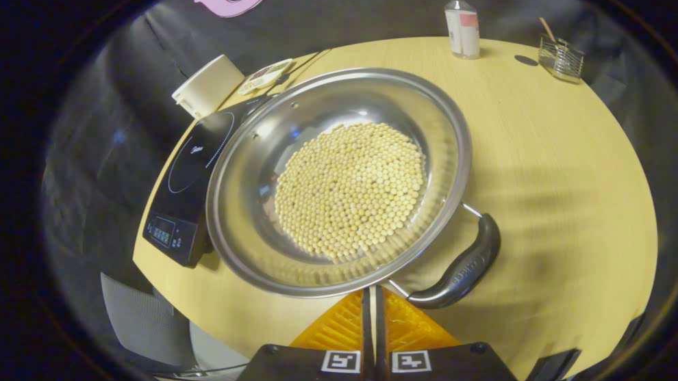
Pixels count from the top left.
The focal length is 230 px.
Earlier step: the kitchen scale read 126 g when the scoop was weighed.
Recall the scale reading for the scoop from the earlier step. 126 g
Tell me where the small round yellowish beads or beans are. In the metal pan
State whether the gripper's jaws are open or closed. The gripper's jaws look closed, or nearly so.
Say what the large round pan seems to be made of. The pan seems to be made of shiny metal, probably stainless steel.
So is the cooktop at (190, 178) further from the camera than 20 inches, would you say? Write 1 for yes and 0 for no. 0
Quick one: the spot at pixel (237, 204) or the spot at pixel (234, 124), which is farther out from the camera? Tell me briefly. My answer is the spot at pixel (234, 124).
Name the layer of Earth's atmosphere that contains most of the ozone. The stratosphere
